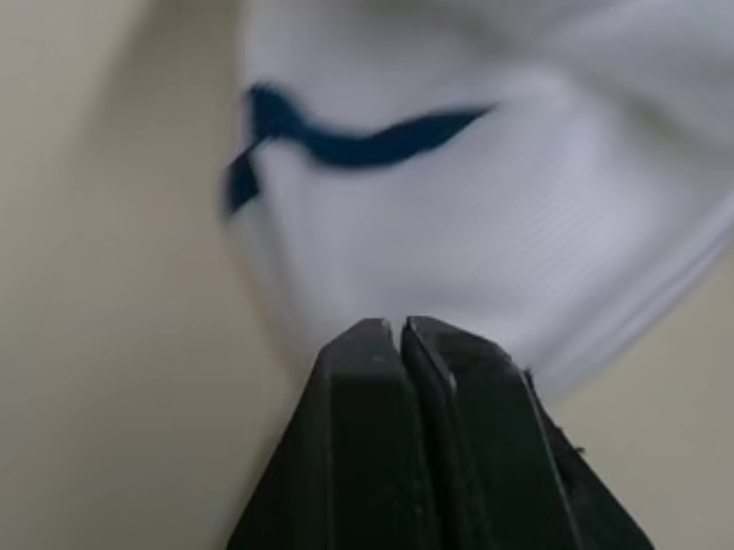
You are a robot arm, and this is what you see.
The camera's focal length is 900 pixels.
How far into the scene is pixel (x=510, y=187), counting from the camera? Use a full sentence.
The z-distance from the camera to pixel (x=510, y=187) is 0.117 meters.
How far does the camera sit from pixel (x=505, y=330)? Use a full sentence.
The distance from the camera to pixel (x=505, y=330) is 0.109 meters.
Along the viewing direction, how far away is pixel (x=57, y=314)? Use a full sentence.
Pixel (x=57, y=314) is at a depth of 0.111 meters.
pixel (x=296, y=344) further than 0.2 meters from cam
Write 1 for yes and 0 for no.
0
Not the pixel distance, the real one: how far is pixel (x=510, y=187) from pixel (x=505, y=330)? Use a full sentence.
The 3D distance between pixel (x=510, y=187) and pixel (x=505, y=330) comes to 0.020 meters.
